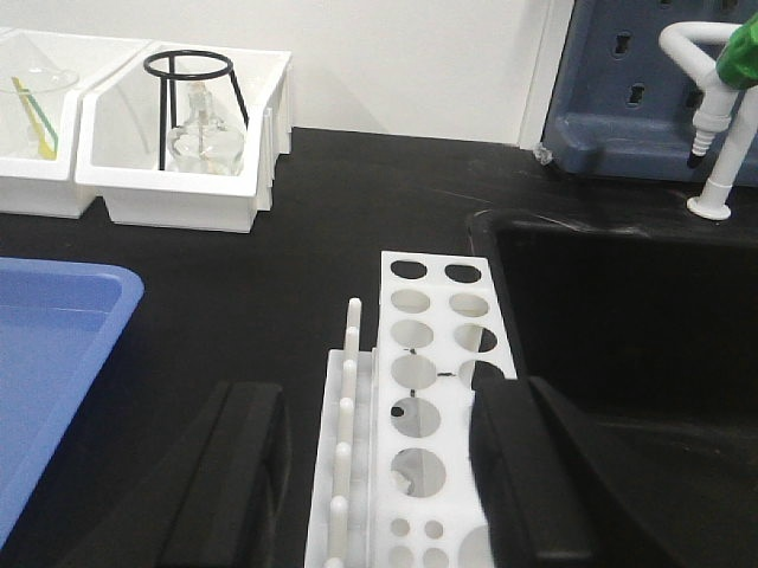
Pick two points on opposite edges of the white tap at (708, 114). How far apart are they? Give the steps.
Physical size: about 20.4 cm
Opposite edges: (708, 23), (708, 218)
Size in the image = 218 - 23 = 195 px
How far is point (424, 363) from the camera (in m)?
0.294
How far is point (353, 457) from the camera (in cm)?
33.0
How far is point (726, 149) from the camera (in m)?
0.604
